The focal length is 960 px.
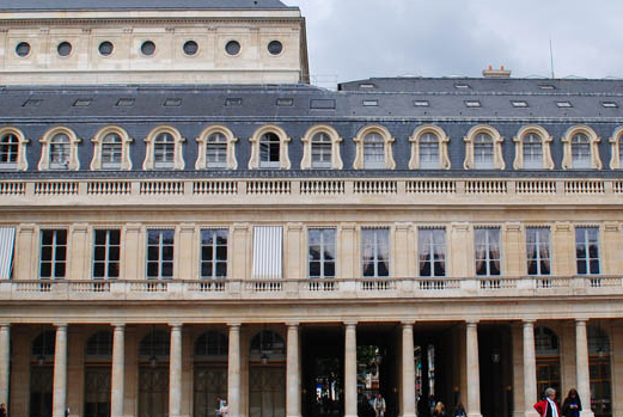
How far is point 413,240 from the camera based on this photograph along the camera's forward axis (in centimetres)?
4922

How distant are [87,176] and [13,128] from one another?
5.41 meters

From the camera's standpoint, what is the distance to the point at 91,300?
4742 centimetres

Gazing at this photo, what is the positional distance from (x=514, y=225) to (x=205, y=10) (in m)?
26.9

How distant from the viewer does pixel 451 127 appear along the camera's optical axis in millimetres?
51860

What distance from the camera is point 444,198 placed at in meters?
49.4

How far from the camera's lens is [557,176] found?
49.9 metres

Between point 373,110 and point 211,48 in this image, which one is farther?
point 211,48

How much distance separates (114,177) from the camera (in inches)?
1991

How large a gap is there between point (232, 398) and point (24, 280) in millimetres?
11765

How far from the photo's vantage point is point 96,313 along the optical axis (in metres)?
47.6

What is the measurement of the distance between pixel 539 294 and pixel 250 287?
559 inches

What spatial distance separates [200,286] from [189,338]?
399 centimetres

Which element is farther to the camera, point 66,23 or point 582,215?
point 66,23

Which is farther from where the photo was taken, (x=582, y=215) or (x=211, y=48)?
(x=211, y=48)

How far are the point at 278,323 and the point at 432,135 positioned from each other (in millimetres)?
13208

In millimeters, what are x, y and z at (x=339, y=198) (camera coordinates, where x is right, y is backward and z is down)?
(1420, -49478, -489)

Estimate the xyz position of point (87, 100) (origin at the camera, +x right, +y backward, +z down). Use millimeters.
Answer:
(-12656, -56226, -6113)

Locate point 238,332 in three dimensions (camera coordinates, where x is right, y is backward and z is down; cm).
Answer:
(-352, -4721, 604)

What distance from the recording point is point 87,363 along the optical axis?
168 feet

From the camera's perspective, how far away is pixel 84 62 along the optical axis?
64.4 metres
